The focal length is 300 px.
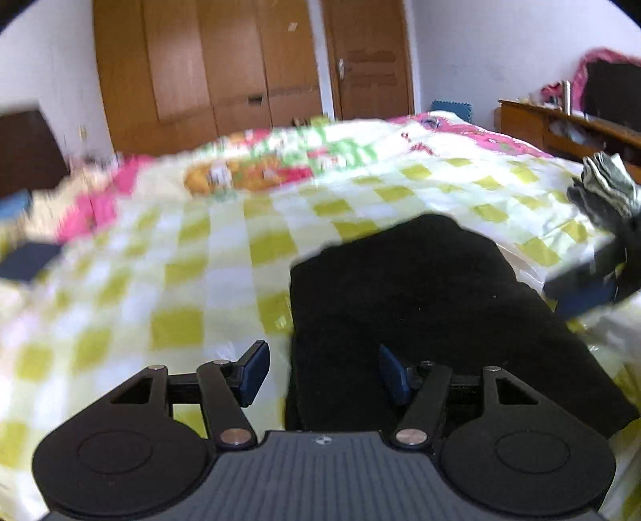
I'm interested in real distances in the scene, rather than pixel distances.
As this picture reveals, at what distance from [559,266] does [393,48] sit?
3.171 meters

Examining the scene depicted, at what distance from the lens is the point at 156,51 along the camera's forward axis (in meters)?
1.448

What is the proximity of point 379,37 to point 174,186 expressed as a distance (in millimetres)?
2852

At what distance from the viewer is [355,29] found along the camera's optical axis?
2152mm

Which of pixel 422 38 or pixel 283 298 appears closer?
pixel 283 298

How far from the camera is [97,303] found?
11.78 inches

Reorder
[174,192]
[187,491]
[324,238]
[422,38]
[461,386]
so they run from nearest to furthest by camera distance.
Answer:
[187,491], [461,386], [324,238], [174,192], [422,38]

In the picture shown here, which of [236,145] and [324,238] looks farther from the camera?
[236,145]

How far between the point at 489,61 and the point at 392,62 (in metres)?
1.116

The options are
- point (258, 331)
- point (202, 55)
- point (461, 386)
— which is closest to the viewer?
point (461, 386)

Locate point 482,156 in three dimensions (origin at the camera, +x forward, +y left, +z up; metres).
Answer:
(0.655, -0.418, 0.322)

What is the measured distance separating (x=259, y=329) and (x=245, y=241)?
6.25 inches

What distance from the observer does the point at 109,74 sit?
4.611ft

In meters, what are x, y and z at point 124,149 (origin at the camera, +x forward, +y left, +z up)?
(1.790, 1.546, 1.011)

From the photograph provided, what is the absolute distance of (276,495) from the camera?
44mm

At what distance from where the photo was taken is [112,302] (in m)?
0.298

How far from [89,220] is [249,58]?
185.0 cm

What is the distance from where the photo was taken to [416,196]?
46.2cm

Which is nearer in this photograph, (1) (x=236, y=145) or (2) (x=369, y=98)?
(1) (x=236, y=145)

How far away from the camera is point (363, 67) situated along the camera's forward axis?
2413 millimetres

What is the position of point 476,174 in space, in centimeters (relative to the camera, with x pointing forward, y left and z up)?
(54.4, -32.5, 22.2)

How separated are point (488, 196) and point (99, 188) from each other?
1.164 m

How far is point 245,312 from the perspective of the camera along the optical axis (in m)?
0.272
